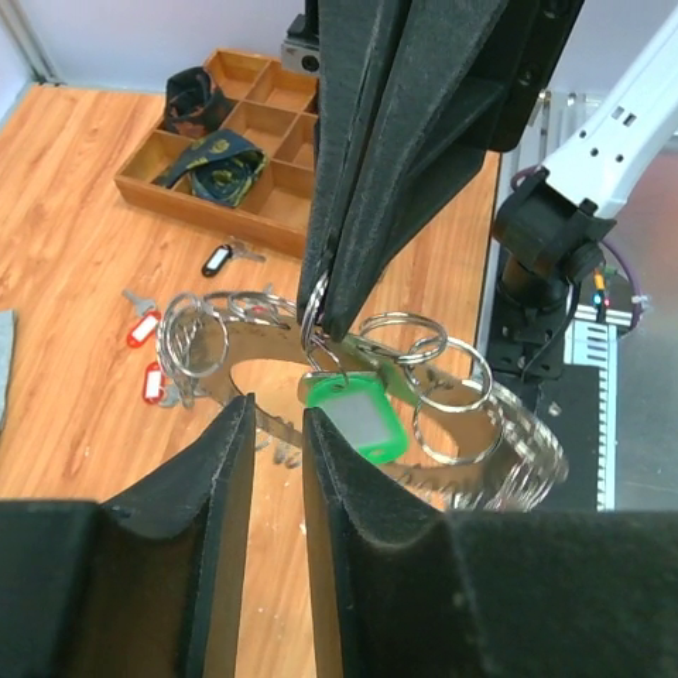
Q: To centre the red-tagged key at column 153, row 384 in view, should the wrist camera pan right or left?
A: Left.
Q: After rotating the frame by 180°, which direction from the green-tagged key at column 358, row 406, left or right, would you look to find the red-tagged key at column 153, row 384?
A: Right.
